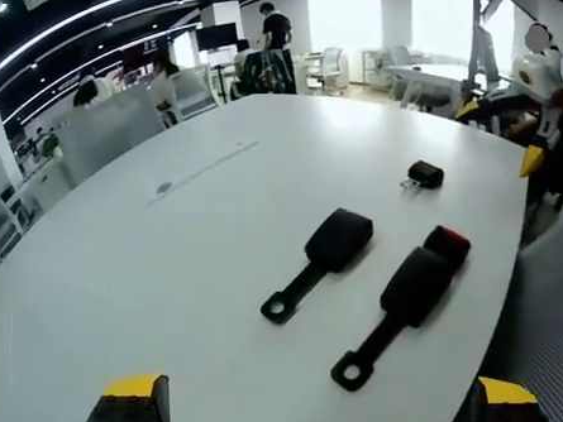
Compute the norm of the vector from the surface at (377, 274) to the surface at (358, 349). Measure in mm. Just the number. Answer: 88
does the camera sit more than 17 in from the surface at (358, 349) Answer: No
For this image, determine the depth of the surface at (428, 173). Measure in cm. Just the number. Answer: 36.6
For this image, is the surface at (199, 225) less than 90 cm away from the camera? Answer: Yes
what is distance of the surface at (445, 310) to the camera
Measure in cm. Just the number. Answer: 20.9
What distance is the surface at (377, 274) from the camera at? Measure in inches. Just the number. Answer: 10.3
